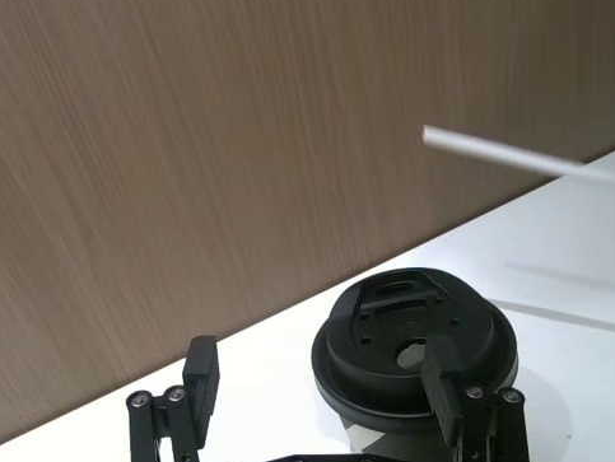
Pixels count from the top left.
How far does the cup seen at (413, 349) lie from the point of view of this shot? -> 20.6 centimeters
How far does the point at (266, 438) lie from the point of view of this shot? -> 32.0 centimeters
How far does the point at (545, 443) lie from the point of view of this shot? -> 26.6 centimeters
How far does the point at (600, 36) lie from the point of view of this shot? -> 49.3 centimeters
How far does the point at (354, 406) lie from the point of view of this shot? -> 19.5 centimeters
How far does the point at (479, 120) lie from the point of view of this shot? -> 46.7 centimeters
